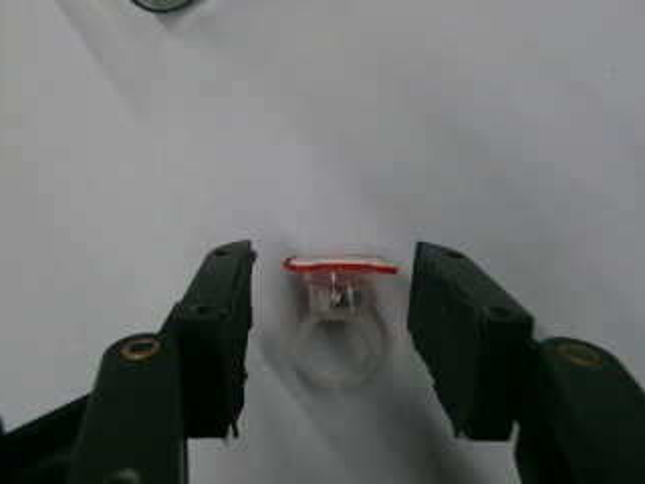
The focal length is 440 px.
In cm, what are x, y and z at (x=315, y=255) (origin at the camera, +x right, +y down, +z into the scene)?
(-0.2, 0.3, 11.8)

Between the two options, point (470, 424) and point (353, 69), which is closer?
point (470, 424)

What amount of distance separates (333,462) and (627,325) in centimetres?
7.7

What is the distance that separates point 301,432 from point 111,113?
4.33 inches

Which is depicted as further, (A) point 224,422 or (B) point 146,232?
(B) point 146,232

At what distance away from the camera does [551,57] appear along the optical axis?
0.432 feet

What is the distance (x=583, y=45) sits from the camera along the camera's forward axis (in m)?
0.13

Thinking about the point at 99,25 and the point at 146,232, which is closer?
the point at 146,232

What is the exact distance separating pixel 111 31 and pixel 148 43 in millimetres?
15

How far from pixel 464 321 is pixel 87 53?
0.14m

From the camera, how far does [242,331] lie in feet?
0.27

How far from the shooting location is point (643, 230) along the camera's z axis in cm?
11.7

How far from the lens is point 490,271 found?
116 millimetres

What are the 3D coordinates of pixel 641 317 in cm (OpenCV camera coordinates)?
(7.6, 1.8, 11.0)

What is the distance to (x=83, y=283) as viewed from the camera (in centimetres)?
11.9

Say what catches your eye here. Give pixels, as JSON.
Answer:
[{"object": "small plastic ring", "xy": [341, 323]}]

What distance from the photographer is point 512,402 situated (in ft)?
0.23

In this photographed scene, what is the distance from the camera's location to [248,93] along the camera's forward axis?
0.13m
